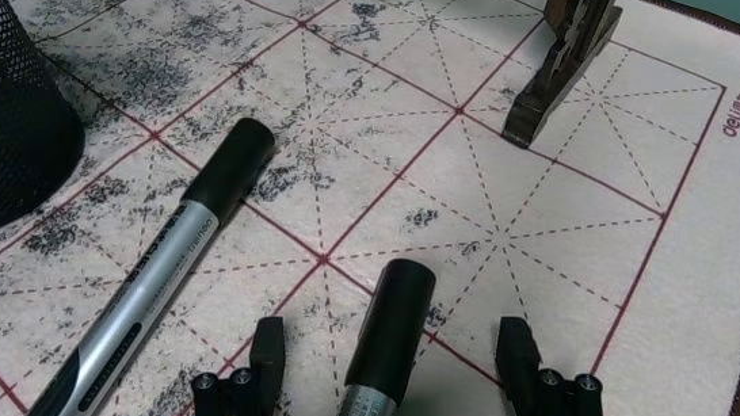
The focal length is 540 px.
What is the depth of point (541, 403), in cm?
13.5
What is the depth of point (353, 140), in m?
0.241
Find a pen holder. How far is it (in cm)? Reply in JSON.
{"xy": [10, 137], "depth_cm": 19.4}
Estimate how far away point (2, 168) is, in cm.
19.6
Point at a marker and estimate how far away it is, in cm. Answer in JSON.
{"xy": [79, 388], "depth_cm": 15.9}
